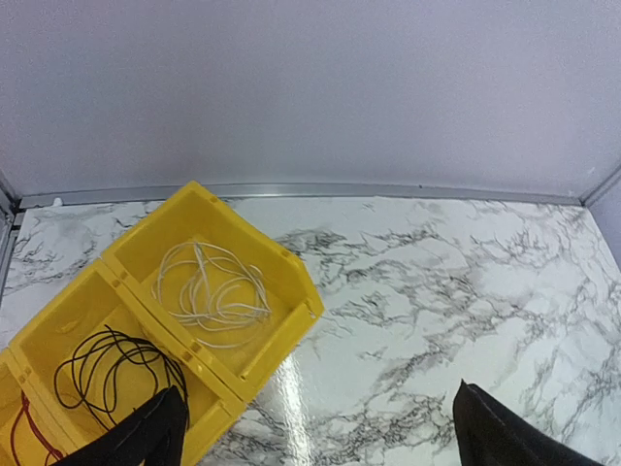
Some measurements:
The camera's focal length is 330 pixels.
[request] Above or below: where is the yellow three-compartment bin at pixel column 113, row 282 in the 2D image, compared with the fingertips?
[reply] Above.
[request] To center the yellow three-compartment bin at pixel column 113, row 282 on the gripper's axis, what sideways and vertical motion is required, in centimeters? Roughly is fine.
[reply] Left 17 cm, down 4 cm.
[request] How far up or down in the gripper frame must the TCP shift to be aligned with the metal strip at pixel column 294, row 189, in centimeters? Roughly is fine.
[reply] Down 3 cm.
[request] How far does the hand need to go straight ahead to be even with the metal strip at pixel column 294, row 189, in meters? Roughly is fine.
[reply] 0.36 m.
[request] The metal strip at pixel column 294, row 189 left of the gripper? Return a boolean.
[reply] True
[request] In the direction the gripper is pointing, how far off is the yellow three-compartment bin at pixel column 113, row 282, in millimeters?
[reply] 137 mm.
